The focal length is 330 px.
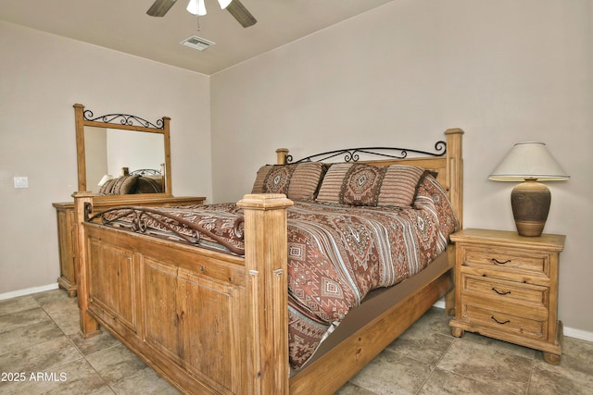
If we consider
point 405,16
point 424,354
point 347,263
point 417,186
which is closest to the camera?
point 347,263

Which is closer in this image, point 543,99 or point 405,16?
point 543,99

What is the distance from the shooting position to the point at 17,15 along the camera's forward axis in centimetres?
294

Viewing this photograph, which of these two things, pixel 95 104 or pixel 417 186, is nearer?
pixel 417 186

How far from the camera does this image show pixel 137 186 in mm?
3893

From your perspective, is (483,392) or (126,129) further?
(126,129)

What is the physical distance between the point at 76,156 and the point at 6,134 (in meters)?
0.57

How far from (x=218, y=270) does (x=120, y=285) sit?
963mm

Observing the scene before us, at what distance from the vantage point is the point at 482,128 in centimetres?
243

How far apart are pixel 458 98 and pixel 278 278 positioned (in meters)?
2.22

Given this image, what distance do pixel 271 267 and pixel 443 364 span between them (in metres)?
1.38

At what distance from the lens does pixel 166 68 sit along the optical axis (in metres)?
4.23

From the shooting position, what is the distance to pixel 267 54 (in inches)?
153

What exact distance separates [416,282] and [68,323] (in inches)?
98.4

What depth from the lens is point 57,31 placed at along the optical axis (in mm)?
3266

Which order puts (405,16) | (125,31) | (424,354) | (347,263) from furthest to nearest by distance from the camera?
1. (125,31)
2. (405,16)
3. (424,354)
4. (347,263)

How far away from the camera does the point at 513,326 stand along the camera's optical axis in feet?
6.45

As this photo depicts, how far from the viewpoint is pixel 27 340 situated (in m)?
2.19

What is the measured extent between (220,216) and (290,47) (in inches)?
110

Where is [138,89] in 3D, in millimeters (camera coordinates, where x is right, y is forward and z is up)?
(-1899, 3975, 1303)

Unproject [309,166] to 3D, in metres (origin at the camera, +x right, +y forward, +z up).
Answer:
(0.12, 2.96, 0.27)

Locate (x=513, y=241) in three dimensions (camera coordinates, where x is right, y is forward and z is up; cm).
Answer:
(128, 194, -26)

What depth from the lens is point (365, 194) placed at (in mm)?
2398
